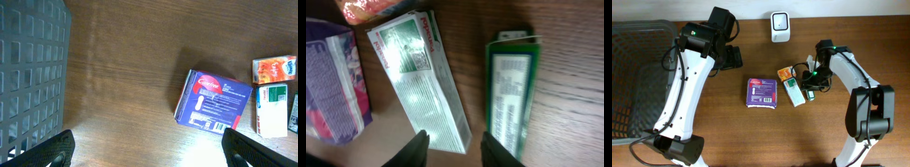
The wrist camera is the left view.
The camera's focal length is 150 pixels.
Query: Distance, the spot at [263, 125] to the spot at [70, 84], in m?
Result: 0.462 m
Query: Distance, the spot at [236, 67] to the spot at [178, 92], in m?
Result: 0.145 m
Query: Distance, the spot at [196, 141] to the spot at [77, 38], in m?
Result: 0.377 m
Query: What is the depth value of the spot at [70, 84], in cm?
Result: 36.1 cm
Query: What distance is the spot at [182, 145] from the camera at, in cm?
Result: 38.0 cm
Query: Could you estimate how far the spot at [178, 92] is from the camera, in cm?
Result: 35.8 cm
